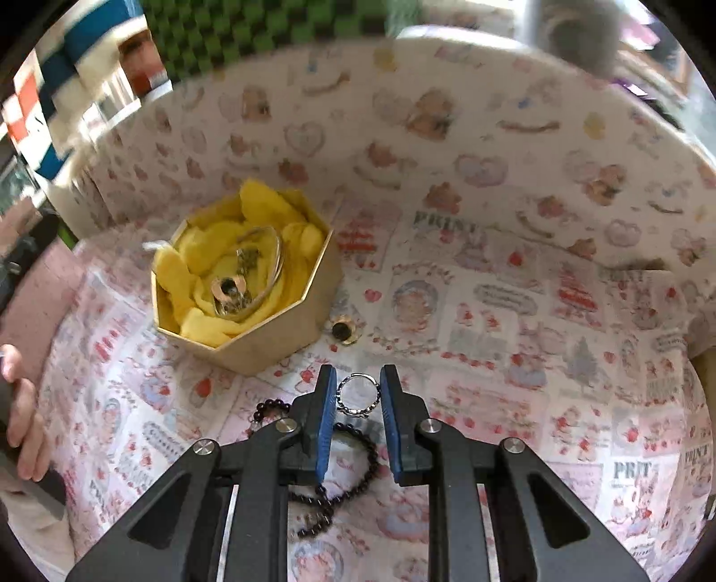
How far does the camera sit from pixel <133, 327>? In inches, please.
Roughly 7.0in
Estimate how far from the lens pixel <398, 273> is. In inches, please.
Roughly 7.2in
Is pixel <290, 317> nearer than 10in to the camera or not? Reply YES or NO.
YES
Looking at this photo, what's the depth of pixel <410, 164>? In inches, please.
Roughly 7.0in
